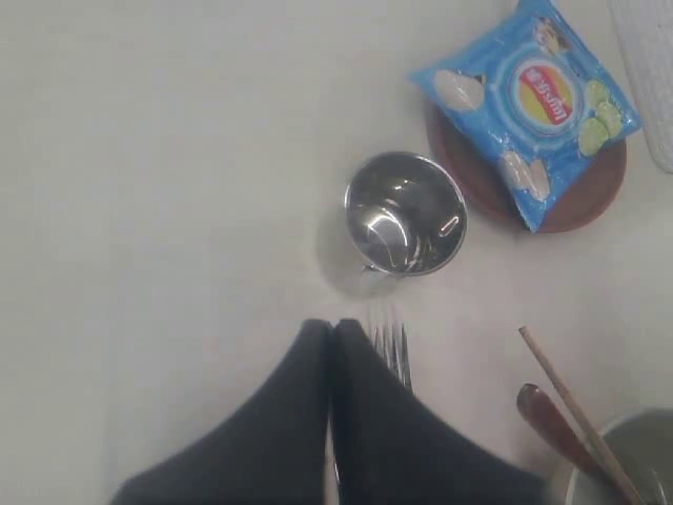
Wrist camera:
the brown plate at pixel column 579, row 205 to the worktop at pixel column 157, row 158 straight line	11.6 inches
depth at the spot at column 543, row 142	14.0 inches
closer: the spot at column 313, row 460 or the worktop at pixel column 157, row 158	The spot at column 313, row 460
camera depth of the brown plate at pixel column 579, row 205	14.7 inches
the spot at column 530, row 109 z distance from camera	13.9 inches
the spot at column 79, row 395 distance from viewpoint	11.2 inches
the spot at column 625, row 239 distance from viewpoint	15.4 inches
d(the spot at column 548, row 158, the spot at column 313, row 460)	13.5 inches
